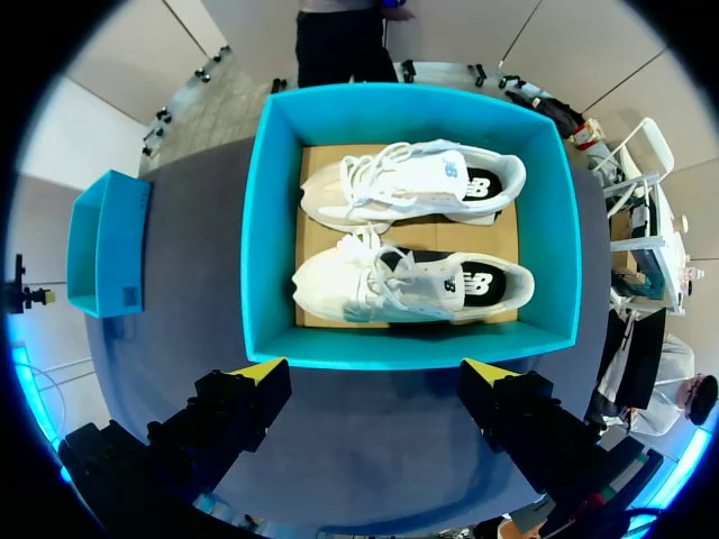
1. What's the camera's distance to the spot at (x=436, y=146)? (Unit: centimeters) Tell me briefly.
I'd estimate 22.7 cm.
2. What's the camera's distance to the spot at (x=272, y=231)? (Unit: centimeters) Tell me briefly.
I'd estimate 25.1 cm.
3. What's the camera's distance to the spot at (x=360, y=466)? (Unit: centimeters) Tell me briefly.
I'd estimate 34.5 cm.
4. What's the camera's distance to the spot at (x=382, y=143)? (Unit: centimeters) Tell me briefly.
I'd estimate 32.7 cm.
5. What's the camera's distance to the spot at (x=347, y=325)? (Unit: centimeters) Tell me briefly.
I'd estimate 33.1 cm.
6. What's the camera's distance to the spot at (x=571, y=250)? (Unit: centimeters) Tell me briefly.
I'd estimate 21.4 cm.
